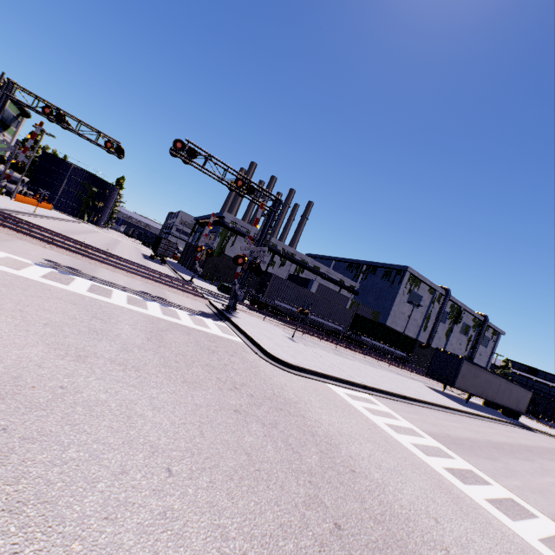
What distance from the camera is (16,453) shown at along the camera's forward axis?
2.97 metres

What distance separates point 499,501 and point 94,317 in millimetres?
11887

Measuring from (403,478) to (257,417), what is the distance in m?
3.54

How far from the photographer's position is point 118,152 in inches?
889

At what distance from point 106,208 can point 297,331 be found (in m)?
76.6

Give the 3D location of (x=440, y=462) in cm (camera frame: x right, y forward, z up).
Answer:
(478, 816, -544)

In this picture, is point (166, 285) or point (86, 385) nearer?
point (86, 385)

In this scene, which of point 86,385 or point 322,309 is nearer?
point 86,385

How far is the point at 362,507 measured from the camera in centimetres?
455

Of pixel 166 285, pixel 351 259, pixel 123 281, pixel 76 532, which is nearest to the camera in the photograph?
pixel 76 532

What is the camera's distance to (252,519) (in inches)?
134

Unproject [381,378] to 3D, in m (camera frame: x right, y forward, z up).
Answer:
(6.85, 18.20, -6.63)

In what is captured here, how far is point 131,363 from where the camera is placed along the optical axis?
6.09m

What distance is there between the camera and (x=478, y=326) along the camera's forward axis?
63.1 meters

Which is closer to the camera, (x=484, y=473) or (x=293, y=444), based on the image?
(x=293, y=444)

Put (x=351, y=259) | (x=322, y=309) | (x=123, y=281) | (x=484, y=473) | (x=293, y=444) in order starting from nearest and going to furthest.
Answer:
(x=293, y=444) < (x=484, y=473) < (x=123, y=281) < (x=322, y=309) < (x=351, y=259)

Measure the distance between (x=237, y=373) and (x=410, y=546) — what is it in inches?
213

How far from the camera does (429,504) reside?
5566mm

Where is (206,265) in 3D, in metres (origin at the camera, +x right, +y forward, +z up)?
(-10.69, 41.97, 1.77)

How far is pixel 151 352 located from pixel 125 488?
4.37 metres

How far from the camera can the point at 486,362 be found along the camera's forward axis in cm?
6769

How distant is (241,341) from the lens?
42.2 ft

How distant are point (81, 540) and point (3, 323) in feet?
16.4
